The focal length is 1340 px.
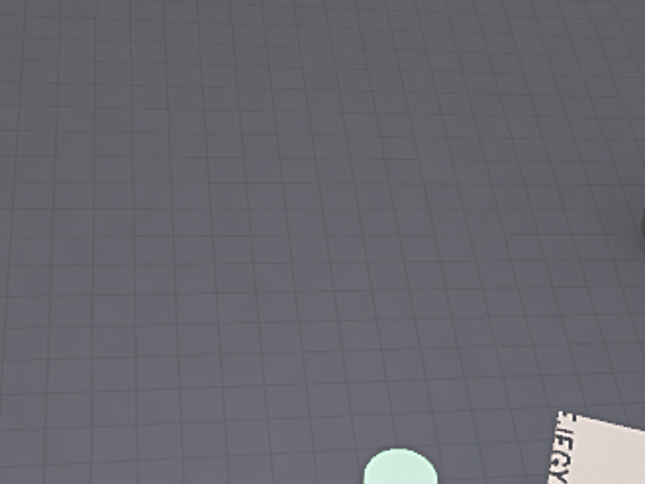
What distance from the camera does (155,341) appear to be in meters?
0.747

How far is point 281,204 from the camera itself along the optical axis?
0.827 m

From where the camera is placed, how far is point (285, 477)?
0.693 meters

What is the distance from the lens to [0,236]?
0.789 m
